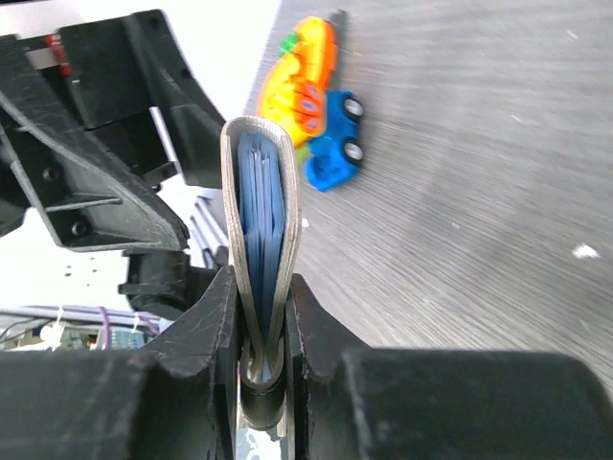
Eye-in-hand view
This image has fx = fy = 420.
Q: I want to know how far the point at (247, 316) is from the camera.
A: around 11.7 centimetres
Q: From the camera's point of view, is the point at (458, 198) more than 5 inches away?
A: yes
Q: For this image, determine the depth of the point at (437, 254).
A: around 30.6 centimetres
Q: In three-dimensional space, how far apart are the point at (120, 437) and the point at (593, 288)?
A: around 24.8 centimetres
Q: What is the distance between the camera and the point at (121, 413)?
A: around 3.2 centimetres
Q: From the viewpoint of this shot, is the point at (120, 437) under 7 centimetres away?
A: yes
